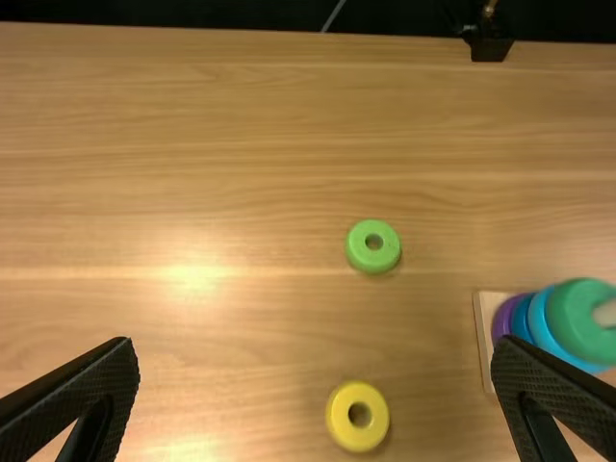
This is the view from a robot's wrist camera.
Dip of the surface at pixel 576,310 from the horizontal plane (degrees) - 7°
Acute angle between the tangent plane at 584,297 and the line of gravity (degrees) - 85°
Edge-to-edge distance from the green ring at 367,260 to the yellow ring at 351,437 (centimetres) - 9.5 cm
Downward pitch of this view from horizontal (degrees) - 62°
